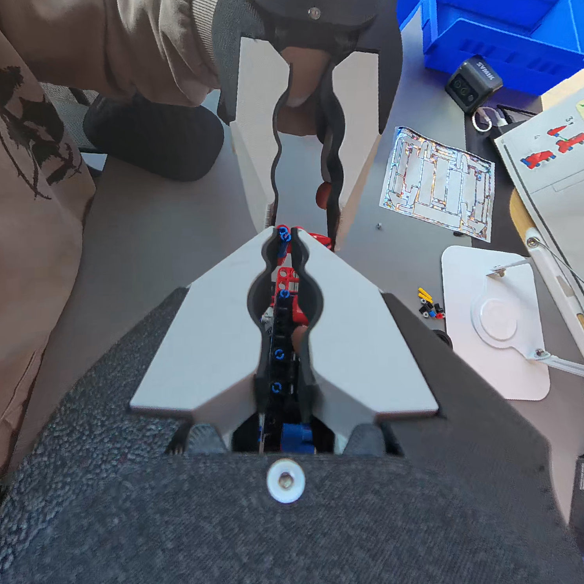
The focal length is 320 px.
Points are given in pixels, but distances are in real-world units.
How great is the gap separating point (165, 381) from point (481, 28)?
0.70m

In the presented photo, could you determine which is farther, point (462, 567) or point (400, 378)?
point (400, 378)

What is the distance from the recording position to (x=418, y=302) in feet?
1.59

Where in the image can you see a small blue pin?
(282, 236)

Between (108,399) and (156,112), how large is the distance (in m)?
0.47

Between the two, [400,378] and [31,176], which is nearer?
[400,378]

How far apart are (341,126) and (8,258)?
0.31 m

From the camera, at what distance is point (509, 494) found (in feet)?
0.18

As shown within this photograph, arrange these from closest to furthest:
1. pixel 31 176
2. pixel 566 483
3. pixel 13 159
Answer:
pixel 13 159, pixel 31 176, pixel 566 483

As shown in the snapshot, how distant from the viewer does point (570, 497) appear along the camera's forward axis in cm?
48.0

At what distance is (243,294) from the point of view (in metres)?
0.09

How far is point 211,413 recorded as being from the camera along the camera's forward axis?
6.7 cm

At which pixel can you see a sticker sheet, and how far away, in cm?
(437, 184), 52.7 cm

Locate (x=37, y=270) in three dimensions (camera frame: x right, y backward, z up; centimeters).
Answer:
(-26.4, -32.3, 2.4)

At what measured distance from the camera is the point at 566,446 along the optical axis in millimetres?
494

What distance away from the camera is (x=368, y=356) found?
0.252ft

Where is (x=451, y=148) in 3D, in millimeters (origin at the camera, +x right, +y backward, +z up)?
(285, -547, 259)

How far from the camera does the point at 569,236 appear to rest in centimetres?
32.0
